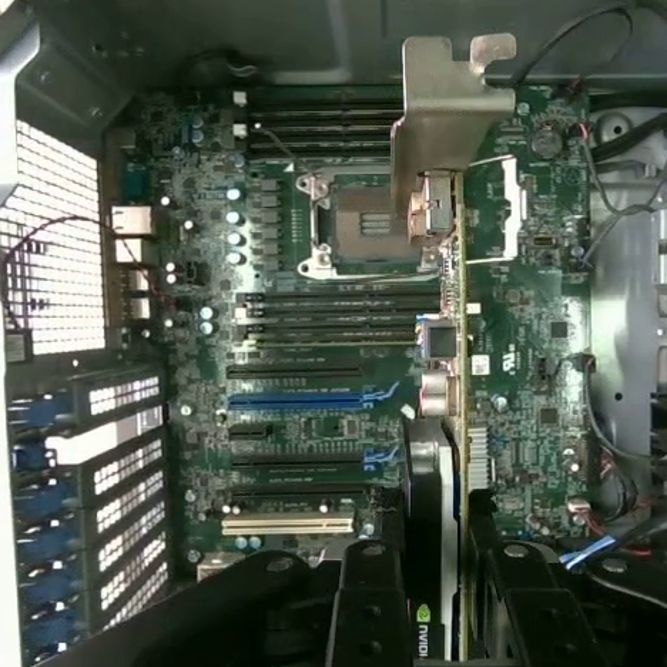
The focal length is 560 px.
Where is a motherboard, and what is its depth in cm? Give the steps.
Pixel: (311, 324)
Endpoints: (141, 335), (587, 319)
Size in the image = √((587 - 141)² + (335 - 319)²) = 446 px
True size ≈ 29.4 cm
Depth = focal length × true size / size in the image = 560 × 29.4 / 446 = 36.9 cm
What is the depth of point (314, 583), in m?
0.101
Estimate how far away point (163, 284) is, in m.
0.366
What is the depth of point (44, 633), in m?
0.257
